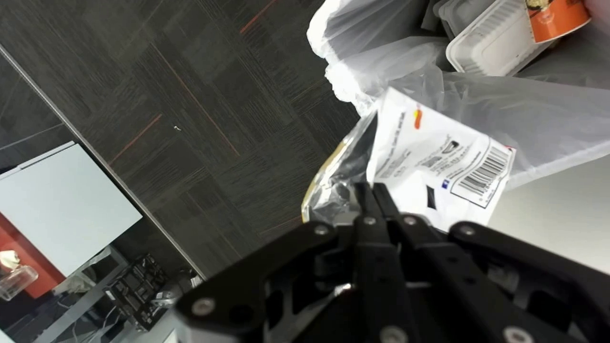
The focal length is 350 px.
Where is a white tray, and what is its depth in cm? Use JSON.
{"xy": [494, 48], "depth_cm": 74.4}
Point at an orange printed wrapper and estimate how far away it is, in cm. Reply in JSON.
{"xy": [558, 15], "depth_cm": 64.3}
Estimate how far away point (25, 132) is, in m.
2.29
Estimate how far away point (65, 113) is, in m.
2.04
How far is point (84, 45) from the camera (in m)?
1.73
